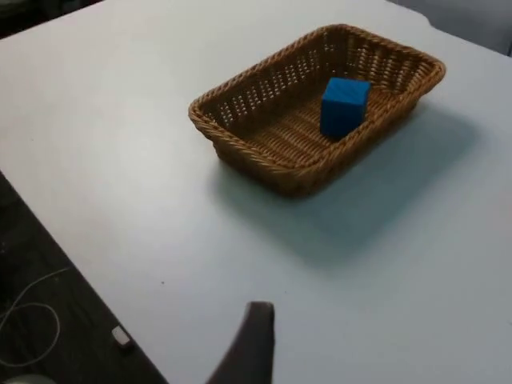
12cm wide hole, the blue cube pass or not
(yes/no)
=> Yes.
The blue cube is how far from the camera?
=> The range from the camera to the blue cube is 58.4cm.
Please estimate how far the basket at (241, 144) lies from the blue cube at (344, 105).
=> The 3D distance between the basket and the blue cube comes to 14.4cm.
